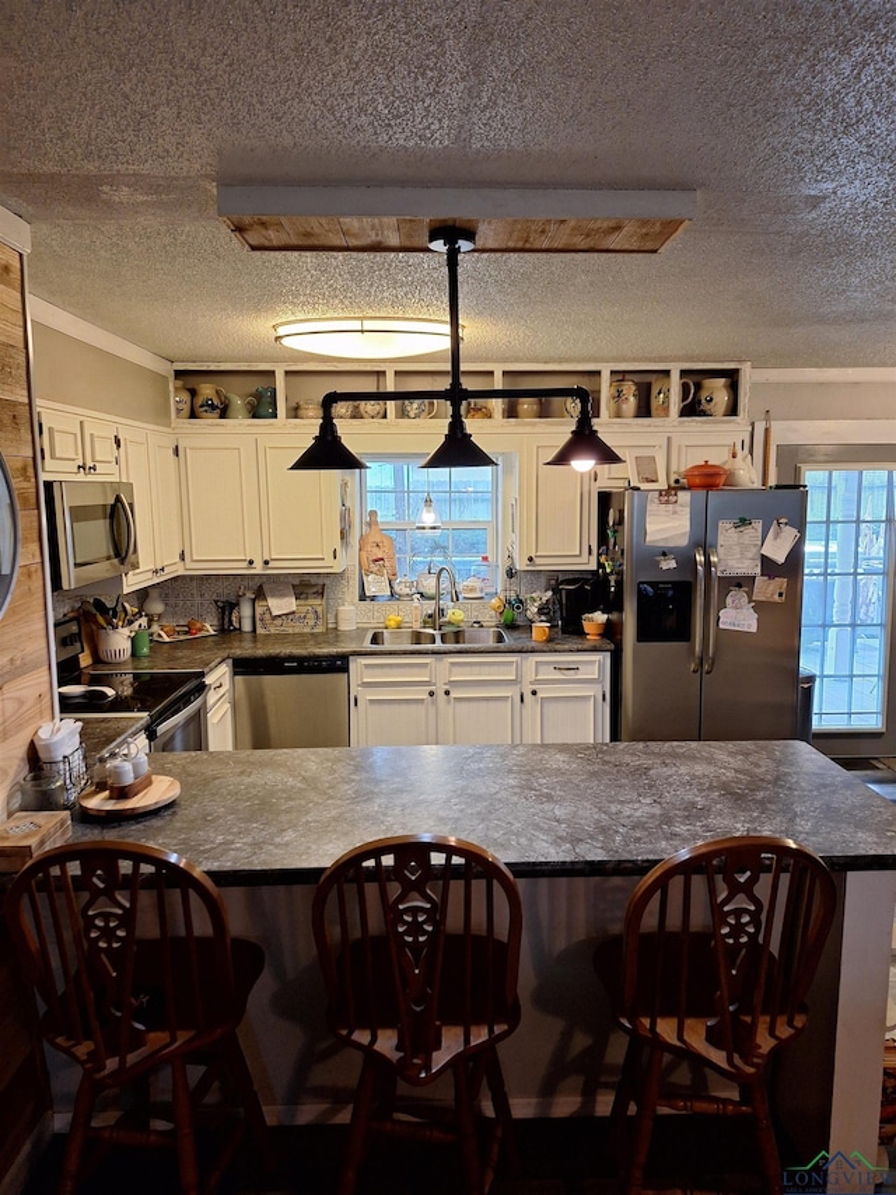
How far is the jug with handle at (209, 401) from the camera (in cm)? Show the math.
Endpoints: (209, 383), (209, 419)
Physical span ≈ 19.9 cm
Span in the image = 419 - 383 = 36 px
Focal length ≈ 770 px
Distance = focal length · physical span / span in the image = 770 · 19.9 / 36 = 425.6 cm
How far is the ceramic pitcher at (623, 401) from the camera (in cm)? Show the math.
Endpoints: (623, 378), (623, 418)
Physical span ≈ 22.6 cm
Span in the image = 418 - 378 = 40 px
Distance = focal length · physical span / span in the image = 770 · 22.6 / 40 = 435.1 cm
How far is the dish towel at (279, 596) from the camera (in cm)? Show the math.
Endpoints: (278, 580), (278, 616)
Physical span ≈ 22.0 cm
Span in the image = 616 - 580 = 36 px
Distance = focal length · physical span / span in the image = 770 · 22.0 / 36 = 470.6 cm
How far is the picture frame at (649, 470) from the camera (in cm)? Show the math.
Endpoints: (646, 445), (646, 489)
Physical span ≈ 23.0 cm
Span in the image = 489 - 445 = 44 px
Distance = focal length · physical span / span in the image = 770 · 23.0 / 44 = 402.5 cm
